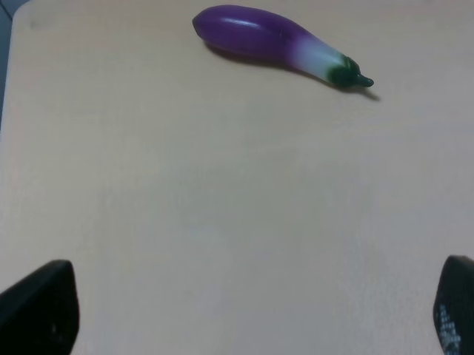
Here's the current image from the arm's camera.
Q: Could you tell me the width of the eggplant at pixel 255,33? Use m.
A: Close to 0.044 m.
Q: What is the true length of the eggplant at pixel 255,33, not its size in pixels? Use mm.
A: Looks like 184 mm.
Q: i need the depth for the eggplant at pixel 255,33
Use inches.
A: 18.5 in or so.
